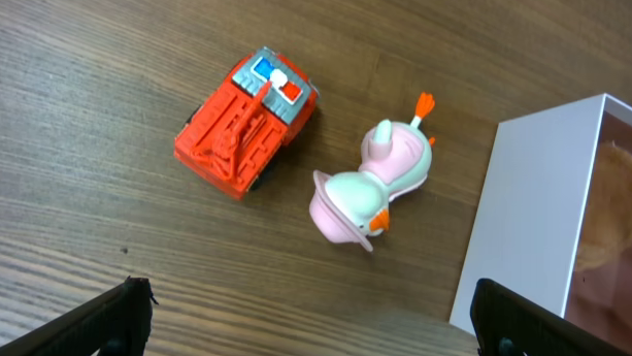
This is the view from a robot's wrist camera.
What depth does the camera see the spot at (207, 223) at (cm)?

23.6 cm.

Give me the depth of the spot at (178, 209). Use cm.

23.1 cm.

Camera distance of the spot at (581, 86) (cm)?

35.5 cm.

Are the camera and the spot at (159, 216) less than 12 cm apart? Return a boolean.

False

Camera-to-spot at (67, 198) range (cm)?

21.2 cm.

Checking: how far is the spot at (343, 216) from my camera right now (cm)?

21.7 cm.

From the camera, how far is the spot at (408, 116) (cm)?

29.1 cm.

